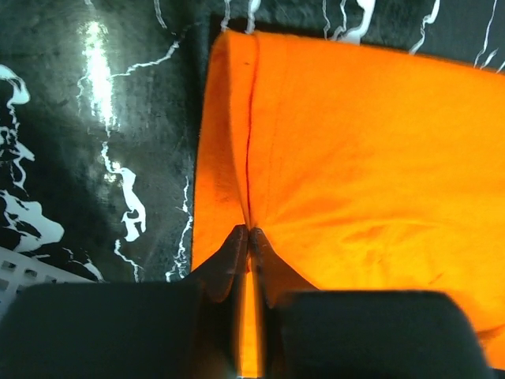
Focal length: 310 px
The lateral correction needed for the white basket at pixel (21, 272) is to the left.
